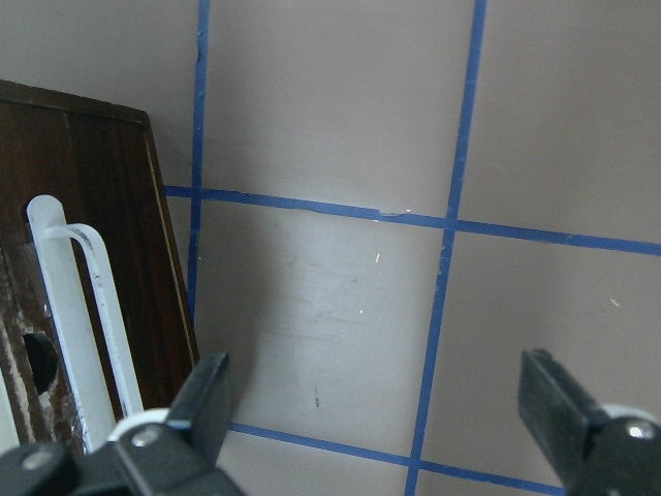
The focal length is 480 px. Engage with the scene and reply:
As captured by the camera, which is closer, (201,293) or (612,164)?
(612,164)

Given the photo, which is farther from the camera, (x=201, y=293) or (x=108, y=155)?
(x=201, y=293)

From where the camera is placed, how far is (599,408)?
4.32 inches

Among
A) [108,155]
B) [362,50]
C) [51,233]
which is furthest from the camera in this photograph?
[362,50]

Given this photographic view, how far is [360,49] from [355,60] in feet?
0.033

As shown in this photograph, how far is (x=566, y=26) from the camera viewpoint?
382 millimetres

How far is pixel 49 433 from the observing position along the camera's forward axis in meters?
0.293

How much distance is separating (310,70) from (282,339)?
250mm

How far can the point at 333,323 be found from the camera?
0.458 meters

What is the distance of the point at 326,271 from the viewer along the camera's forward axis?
0.450 metres

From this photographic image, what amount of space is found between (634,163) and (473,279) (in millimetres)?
159

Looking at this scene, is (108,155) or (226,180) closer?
(108,155)

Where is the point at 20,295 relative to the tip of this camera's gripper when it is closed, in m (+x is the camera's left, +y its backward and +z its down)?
(0.200, -0.126, -0.010)

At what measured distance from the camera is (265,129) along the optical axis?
0.436 m

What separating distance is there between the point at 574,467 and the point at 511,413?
368 millimetres

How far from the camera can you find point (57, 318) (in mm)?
305

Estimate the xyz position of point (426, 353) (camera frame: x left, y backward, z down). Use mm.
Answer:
(-81, -448, 100)

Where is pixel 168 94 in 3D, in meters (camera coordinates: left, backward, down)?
(0.156, -0.444, -0.139)

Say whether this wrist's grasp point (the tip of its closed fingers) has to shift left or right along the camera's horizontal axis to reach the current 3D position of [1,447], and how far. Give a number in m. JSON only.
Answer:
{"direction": "left", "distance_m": 0.200}

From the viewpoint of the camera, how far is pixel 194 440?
11.0 cm

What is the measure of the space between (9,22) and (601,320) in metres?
0.608

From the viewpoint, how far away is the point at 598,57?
382mm

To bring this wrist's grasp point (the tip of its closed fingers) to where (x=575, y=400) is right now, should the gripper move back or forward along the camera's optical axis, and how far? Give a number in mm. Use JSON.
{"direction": "back", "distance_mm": 46}

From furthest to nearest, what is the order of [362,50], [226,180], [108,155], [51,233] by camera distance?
[226,180]
[362,50]
[108,155]
[51,233]

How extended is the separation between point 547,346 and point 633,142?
18.5 cm

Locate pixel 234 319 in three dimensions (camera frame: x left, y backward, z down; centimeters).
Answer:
(10.2, -47.3, 7.2)

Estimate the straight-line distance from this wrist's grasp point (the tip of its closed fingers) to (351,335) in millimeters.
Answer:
301
